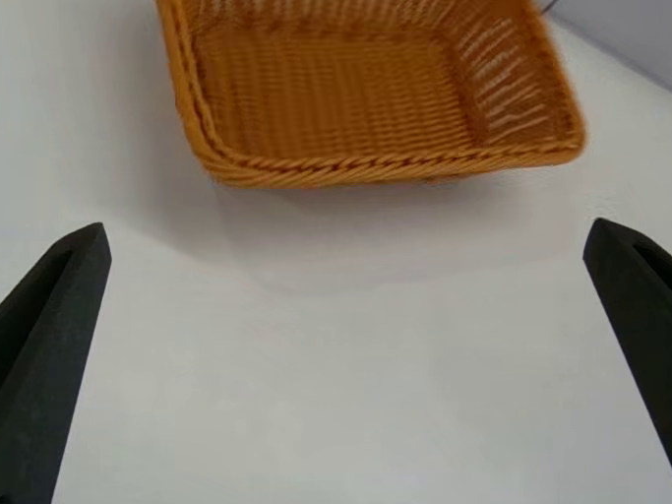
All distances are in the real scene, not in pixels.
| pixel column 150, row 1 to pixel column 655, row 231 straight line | 478 millimetres. |
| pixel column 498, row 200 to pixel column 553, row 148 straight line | 94 millimetres. |
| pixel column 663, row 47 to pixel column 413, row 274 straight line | 396 millimetres. |
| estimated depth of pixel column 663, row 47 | 653 millimetres. |
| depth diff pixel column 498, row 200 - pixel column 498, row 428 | 79 millimetres. |
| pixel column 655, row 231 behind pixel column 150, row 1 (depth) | 129 millimetres. |
